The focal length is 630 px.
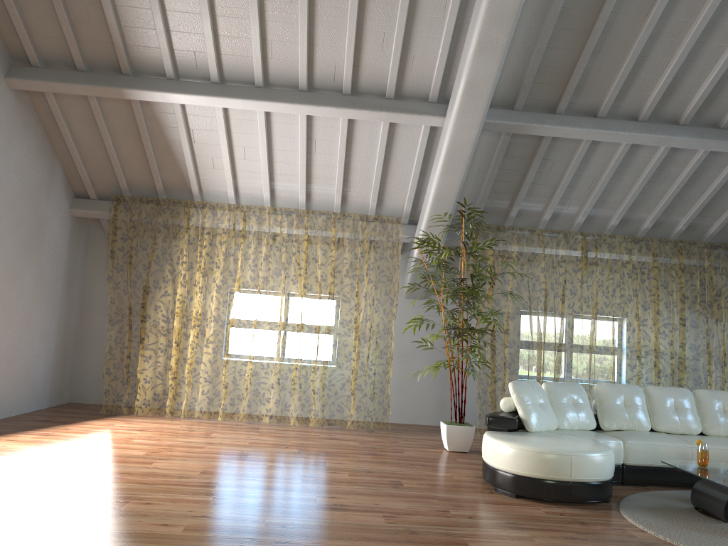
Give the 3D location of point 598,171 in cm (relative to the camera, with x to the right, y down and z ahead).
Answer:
(264, -114, 709)

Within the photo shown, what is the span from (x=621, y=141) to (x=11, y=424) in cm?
660

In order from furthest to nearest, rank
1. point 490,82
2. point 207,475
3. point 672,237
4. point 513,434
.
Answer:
point 672,237, point 490,82, point 513,434, point 207,475

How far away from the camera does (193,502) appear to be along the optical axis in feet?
12.2

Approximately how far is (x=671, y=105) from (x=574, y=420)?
3280mm

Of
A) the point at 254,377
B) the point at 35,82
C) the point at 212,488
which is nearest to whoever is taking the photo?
the point at 212,488

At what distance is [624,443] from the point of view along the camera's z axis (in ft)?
17.0

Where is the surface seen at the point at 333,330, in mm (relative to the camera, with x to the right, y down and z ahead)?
(-709, 1312, 14454)

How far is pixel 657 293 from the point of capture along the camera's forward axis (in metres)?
16.4

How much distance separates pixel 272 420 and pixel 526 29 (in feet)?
35.2

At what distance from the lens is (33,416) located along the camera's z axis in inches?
263

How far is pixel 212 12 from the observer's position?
18.2 ft

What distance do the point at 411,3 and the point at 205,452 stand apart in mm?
4214

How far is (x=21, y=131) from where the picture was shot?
6338 millimetres

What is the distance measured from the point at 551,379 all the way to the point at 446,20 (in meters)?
8.52

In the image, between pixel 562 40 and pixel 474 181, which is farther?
pixel 474 181

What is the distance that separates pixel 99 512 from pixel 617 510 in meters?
3.29

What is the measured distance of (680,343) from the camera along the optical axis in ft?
51.1

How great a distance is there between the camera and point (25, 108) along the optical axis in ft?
20.9

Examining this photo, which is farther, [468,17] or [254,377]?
[254,377]

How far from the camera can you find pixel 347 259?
48.0ft

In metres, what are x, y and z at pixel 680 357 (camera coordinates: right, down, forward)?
(7.60, 2.04, 15.16)

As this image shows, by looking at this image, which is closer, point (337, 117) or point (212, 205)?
point (337, 117)
